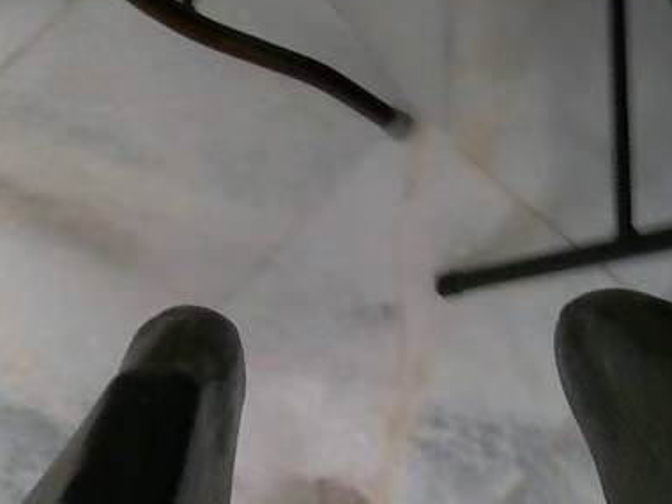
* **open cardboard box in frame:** No.
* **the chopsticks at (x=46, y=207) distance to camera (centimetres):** Not in frame.
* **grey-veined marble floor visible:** Yes.
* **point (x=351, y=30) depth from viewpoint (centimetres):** 74
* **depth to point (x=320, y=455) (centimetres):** 64
